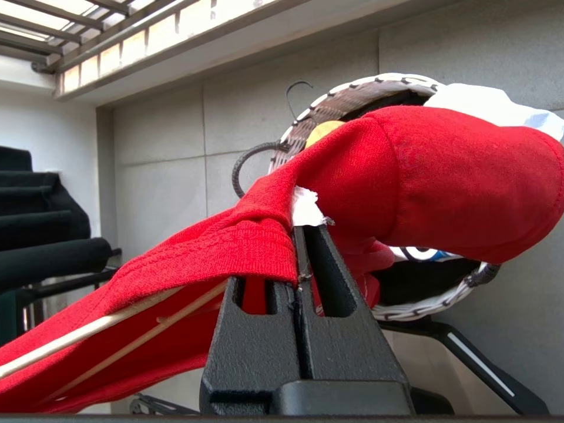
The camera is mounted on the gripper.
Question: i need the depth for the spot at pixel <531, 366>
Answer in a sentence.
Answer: I'd estimate 0.8 metres.

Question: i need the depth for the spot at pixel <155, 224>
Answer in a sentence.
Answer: I'd estimate 1.5 metres.

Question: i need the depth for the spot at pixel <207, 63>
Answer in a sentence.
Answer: I'd estimate 1.1 metres.

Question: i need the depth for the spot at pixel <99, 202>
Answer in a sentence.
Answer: I'd estimate 1.6 metres.

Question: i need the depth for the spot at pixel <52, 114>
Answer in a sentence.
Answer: I'd estimate 1.4 metres.

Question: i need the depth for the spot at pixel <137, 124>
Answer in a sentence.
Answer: I'd estimate 1.5 metres.

